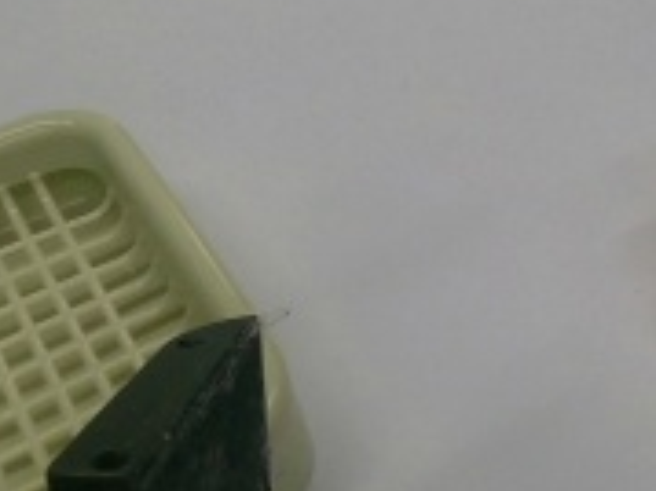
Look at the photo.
Is the surface at [547, 448] located more distant from the camera compared to the surface at [34, 272]? Write 1 for yes and 0 for no. 0
Is the surface at [448, 445] or the surface at [269, 221] the nearer one? surface at [448, 445]
Give me the depth of the surface at [331, 254]. Report lengths in centimetres. Digits only. 22.7
i need the depth for the surface at [236, 130]
Report lengths in centimetres. Digits only. 26.7
What's the spatial distance between the surface at [342, 342] and the surface at [34, 272] in centimetres? Digits only. 7.7
